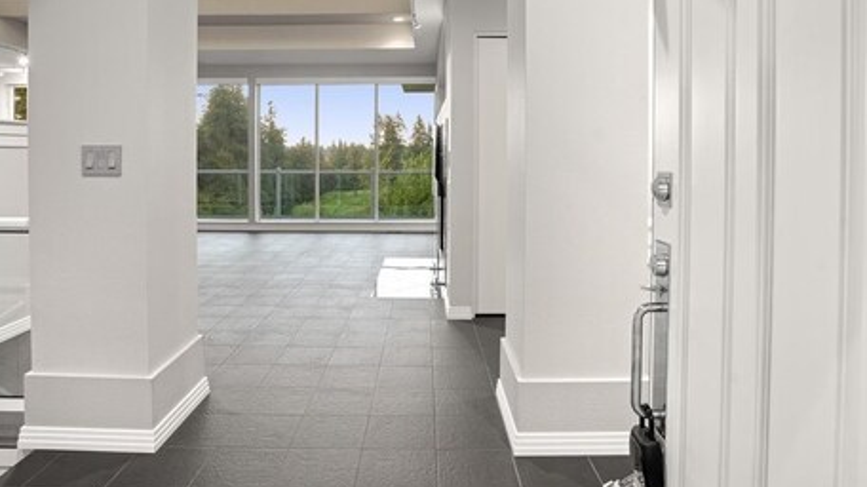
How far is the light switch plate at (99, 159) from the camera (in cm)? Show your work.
Endpoints: (80, 160), (122, 160)
Actual span ≈ 17.7 cm
Span in pixels = 122 − 80 = 42 px
Focal length ≈ 630 px
Depth = focal length × actual span / span in pixels = 630 × 17.7 / 42 = 265.5 cm
